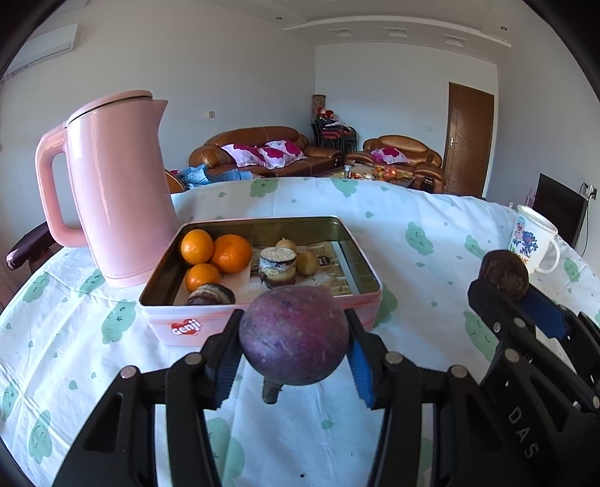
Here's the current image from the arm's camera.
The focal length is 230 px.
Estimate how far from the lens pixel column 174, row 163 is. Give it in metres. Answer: Roughly 2.174 m.
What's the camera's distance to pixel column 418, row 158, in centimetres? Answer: Roughly 300.2 cm from the viewpoint.
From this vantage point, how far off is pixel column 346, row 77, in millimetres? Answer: About 3339 mm from the camera.
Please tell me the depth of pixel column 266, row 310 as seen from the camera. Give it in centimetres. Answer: Roughly 8.8 cm from the viewpoint.
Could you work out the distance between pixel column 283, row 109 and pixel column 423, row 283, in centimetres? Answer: The distance is about 394.7 cm.
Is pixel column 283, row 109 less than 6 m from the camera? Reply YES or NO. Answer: YES.
